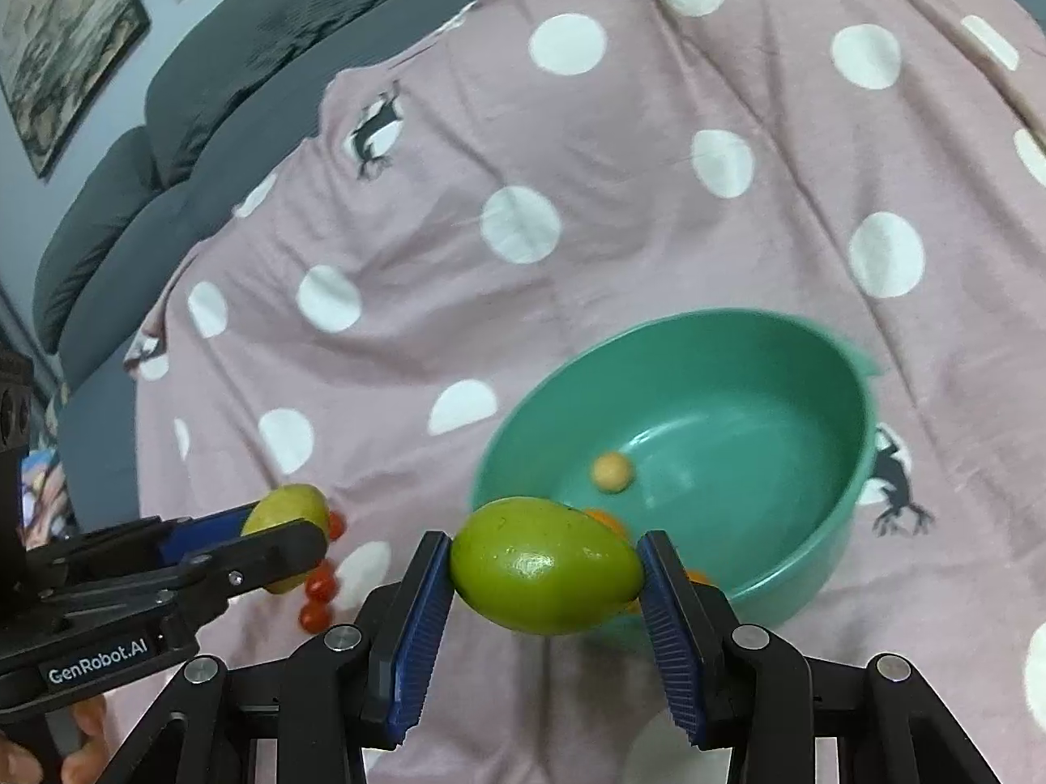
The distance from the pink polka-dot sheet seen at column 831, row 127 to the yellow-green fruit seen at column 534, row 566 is 42.7 centimetres.
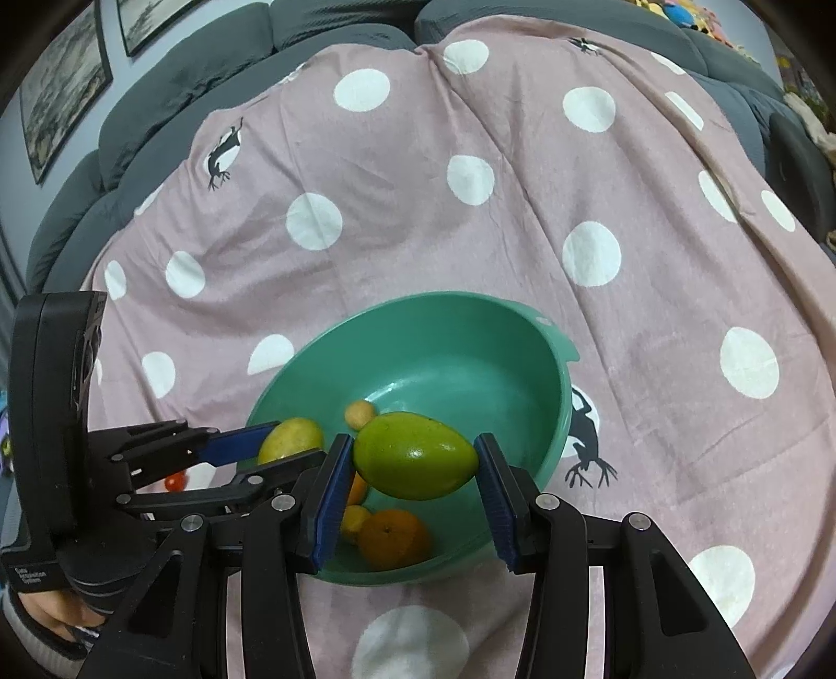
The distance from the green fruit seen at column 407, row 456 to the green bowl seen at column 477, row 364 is 16.2 centimetres.
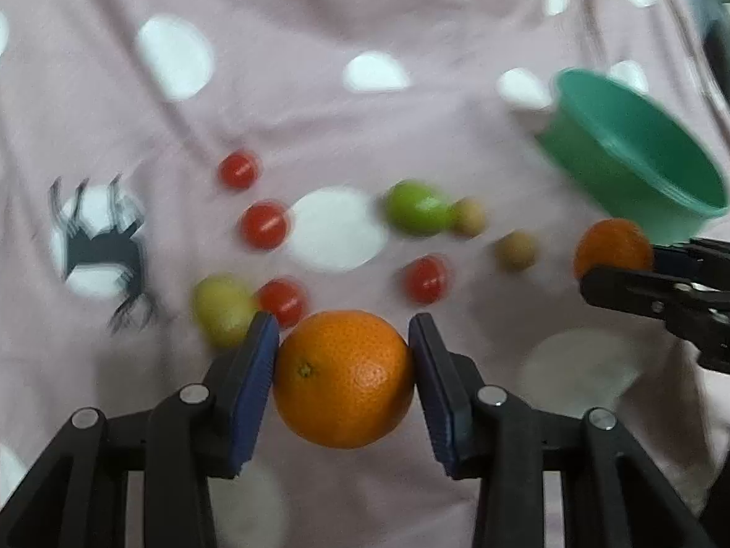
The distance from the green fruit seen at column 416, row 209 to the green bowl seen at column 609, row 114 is 29.1 centimetres.
